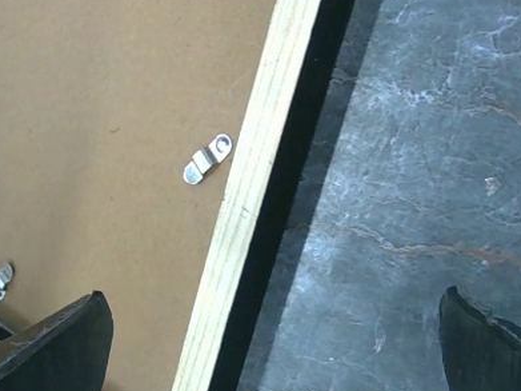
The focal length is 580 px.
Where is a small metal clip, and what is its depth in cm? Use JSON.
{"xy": [209, 155], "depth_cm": 20.1}
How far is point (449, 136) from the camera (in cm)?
17.1
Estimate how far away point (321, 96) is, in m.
0.188
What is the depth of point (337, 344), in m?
0.197
